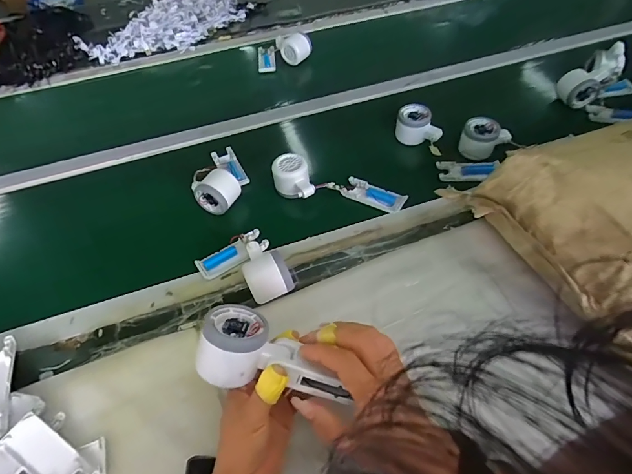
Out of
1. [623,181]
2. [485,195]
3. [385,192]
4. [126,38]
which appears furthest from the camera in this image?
[126,38]

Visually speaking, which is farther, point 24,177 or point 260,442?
point 24,177

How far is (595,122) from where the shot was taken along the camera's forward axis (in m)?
0.712

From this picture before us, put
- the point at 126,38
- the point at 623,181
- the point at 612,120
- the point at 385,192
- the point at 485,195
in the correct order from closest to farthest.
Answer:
the point at 623,181 < the point at 485,195 < the point at 385,192 < the point at 612,120 < the point at 126,38

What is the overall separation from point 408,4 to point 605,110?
24.43 inches

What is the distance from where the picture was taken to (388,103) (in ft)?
2.711

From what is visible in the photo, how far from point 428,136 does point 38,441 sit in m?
0.685

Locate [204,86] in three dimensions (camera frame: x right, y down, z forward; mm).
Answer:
(-278, -375, 936)

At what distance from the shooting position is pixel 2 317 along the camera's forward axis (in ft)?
2.168

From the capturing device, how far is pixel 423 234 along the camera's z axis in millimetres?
563

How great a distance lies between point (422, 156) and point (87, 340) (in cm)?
59.2

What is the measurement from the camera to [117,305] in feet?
1.694

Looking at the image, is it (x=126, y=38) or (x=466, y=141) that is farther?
(x=126, y=38)

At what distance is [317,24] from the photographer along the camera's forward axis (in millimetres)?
1004

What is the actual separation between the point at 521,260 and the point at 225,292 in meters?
0.397

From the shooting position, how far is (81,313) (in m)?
0.511

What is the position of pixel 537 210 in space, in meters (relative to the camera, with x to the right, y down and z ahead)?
(0.254, -0.031, 0.429)

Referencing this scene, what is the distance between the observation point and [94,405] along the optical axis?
426 millimetres

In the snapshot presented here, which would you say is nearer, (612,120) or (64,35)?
(612,120)

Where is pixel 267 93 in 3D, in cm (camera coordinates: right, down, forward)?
(-11.8, -35.2, 91.8)

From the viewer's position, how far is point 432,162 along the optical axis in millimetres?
659

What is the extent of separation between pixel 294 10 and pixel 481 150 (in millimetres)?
702

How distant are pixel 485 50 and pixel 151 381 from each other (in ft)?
4.469
